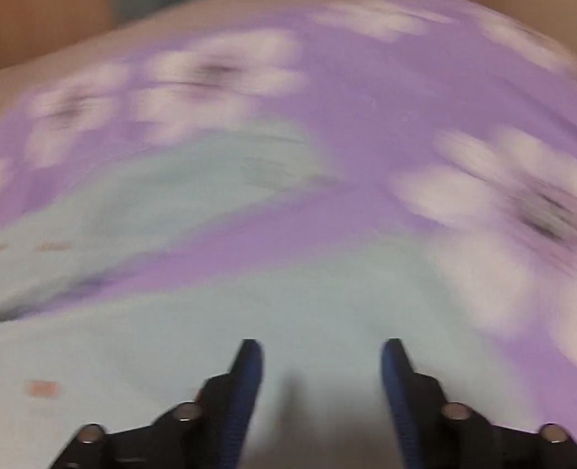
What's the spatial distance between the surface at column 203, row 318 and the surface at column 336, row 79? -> ~340 mm.
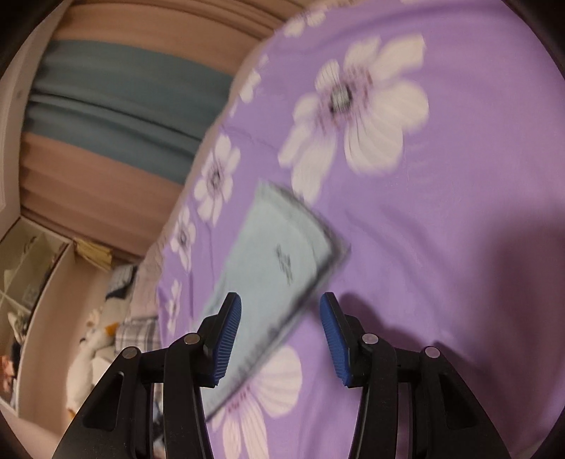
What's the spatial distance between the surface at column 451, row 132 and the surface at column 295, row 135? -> ~227 mm.
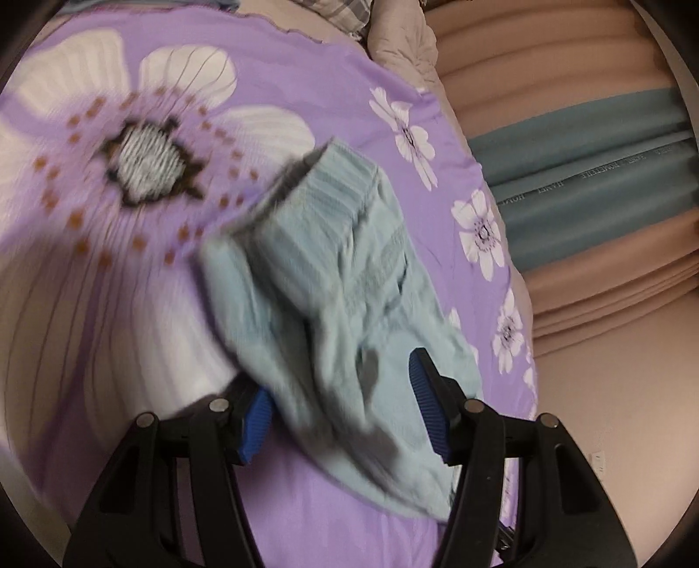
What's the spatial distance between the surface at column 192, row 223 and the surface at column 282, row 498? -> ~133 mm.
